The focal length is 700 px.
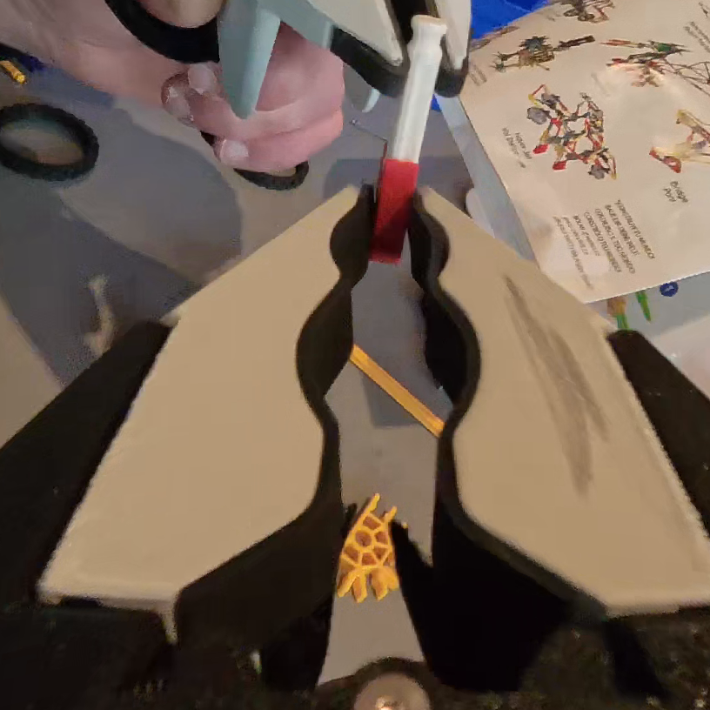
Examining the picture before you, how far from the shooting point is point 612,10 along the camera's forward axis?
0.278m

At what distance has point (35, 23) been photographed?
0.235 metres

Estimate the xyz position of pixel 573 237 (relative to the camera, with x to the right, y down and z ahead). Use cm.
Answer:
(7.1, -4.0, 21.8)

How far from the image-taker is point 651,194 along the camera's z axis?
0.222 meters

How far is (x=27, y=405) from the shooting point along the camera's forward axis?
240mm

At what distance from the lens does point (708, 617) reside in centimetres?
6.4

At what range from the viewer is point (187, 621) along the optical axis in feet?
0.219

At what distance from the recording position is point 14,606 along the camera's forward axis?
0.068 m

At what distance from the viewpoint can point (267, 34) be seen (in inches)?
5.67

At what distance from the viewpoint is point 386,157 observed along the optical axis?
12.2 centimetres
